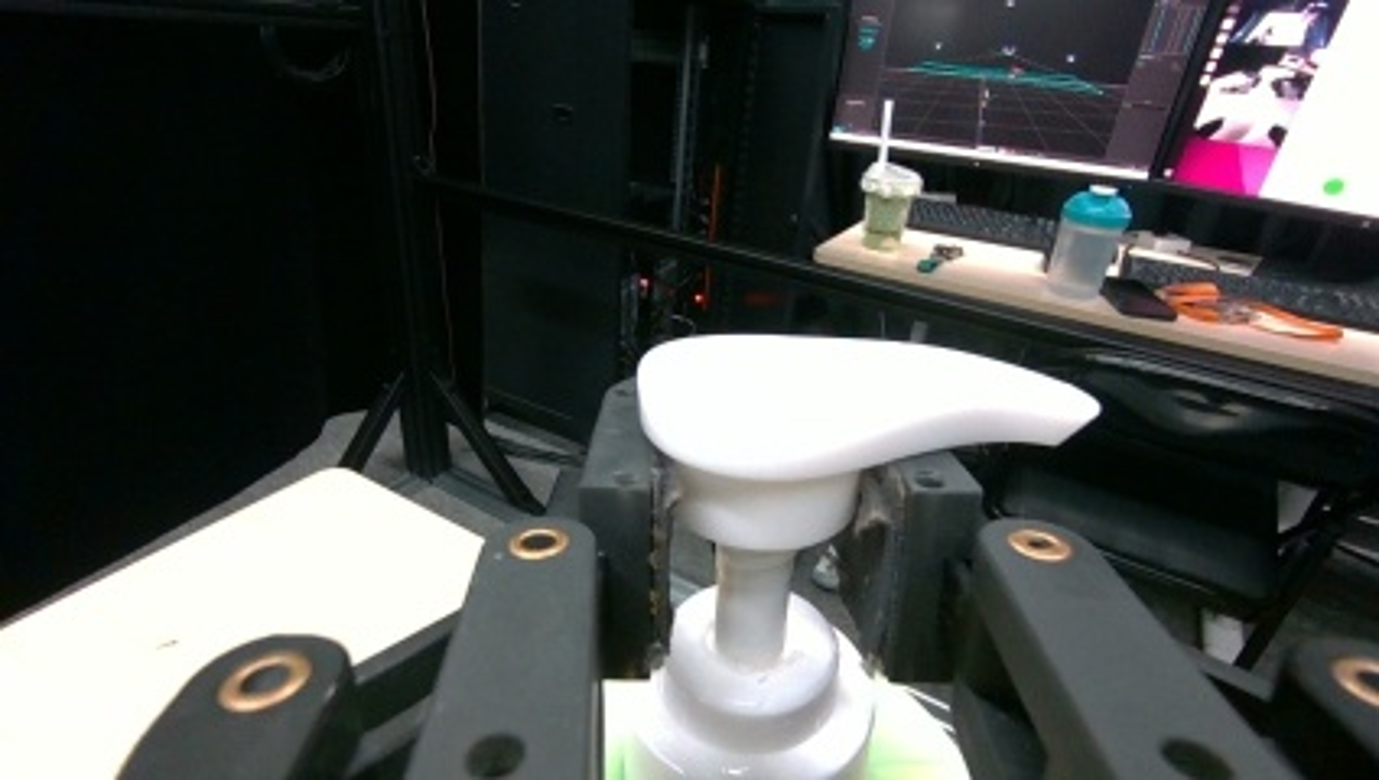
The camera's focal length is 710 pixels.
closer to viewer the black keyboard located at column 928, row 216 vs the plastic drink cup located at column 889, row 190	The plastic drink cup
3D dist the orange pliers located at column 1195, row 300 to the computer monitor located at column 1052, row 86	494 mm
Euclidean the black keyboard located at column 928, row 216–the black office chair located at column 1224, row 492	689 mm
